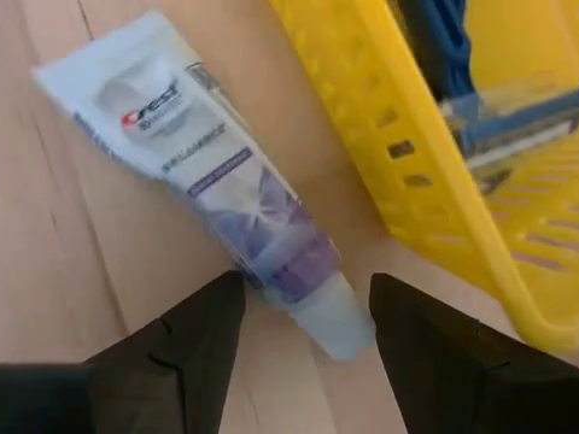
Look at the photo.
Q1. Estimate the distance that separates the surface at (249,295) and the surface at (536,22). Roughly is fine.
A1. about 124 millimetres

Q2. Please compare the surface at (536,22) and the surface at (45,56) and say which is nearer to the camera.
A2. the surface at (45,56)

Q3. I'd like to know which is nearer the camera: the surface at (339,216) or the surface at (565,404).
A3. the surface at (565,404)

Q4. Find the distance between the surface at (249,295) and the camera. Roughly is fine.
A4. about 108 millimetres

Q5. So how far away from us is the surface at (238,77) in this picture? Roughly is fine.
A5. about 108 millimetres

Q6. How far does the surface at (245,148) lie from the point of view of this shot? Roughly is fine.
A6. about 88 millimetres

